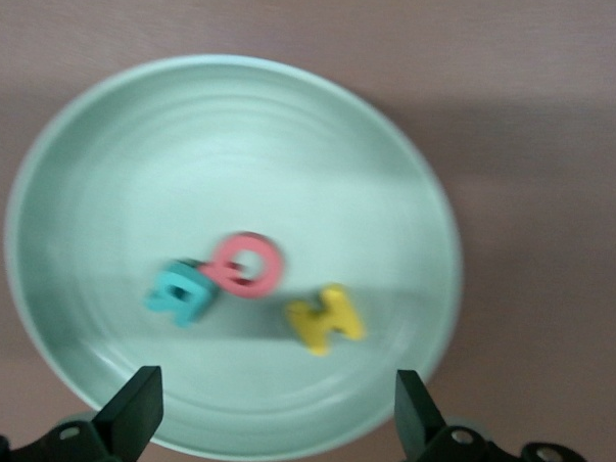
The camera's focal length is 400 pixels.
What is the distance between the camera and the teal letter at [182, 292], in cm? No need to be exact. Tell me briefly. The depth of the teal letter at [182, 292] is 19 centimeters.
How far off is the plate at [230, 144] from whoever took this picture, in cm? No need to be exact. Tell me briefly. The plate at [230, 144] sits 18 centimeters from the camera.
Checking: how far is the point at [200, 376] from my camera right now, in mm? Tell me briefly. From the viewpoint of this photo, the point at [200, 376] is 218 millimeters away.
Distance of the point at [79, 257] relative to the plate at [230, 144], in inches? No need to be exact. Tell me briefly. Between the plate at [230, 144] and the point at [79, 257], the distance is 4 inches.
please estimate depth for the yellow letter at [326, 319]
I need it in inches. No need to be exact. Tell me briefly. Along the camera's viewing axis, the yellow letter at [326, 319] is 8 inches out.
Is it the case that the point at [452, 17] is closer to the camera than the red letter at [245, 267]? yes
